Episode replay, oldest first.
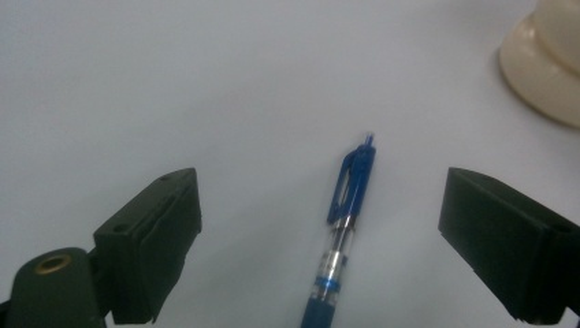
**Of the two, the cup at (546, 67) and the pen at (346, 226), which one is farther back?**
The cup

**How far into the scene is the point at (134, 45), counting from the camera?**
About 19.9 centimeters

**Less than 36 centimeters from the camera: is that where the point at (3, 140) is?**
Yes

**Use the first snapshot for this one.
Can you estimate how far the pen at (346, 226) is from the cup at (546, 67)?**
About 16.5 centimeters

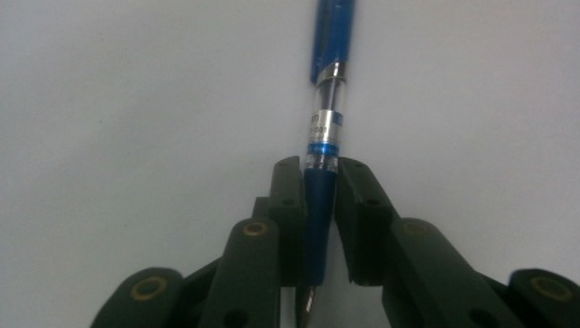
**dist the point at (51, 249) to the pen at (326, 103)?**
About 10.9 centimeters

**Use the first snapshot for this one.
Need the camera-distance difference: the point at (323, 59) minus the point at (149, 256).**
About 14.5 centimeters

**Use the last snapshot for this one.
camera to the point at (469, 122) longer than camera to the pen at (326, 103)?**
Yes

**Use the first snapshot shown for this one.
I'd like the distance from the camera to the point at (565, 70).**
About 17.8 centimeters

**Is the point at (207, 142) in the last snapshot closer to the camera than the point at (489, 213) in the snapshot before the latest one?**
No

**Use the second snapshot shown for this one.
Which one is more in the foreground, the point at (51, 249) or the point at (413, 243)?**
The point at (413, 243)

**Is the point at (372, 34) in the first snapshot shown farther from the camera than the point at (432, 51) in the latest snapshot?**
Yes

